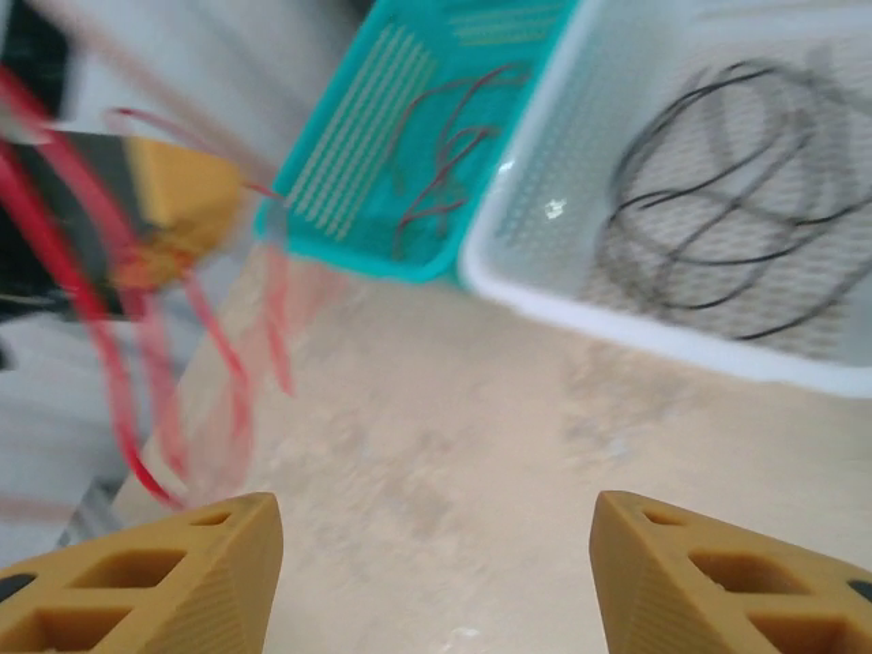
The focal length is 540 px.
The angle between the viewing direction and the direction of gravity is 39 degrees.
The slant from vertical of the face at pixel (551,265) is 15 degrees.
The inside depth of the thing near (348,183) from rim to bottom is 0.102m.
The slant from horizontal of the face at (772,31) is 45 degrees.
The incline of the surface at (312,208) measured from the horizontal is 80 degrees.
